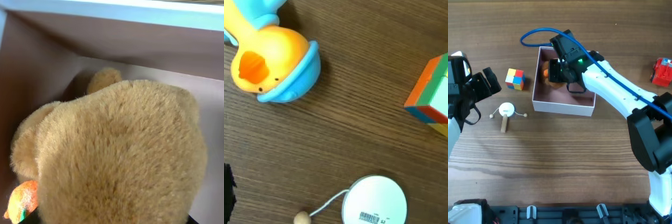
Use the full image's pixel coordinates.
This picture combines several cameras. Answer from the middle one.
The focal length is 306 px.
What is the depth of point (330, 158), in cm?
23.2
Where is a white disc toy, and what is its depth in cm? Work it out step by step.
Pixel: (375, 206)
Opposite edges: (341, 207), (407, 207)
Apparent span = 407 − 341 = 66 px
Actual span ≈ 5.1 cm
Depth = focal length × actual span ÷ apparent span = 306 × 5.1 ÷ 66 = 23.6 cm
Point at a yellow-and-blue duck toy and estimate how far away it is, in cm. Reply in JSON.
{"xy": [258, 23], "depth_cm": 19.0}
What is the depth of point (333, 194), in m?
0.23
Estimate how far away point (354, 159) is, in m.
0.24
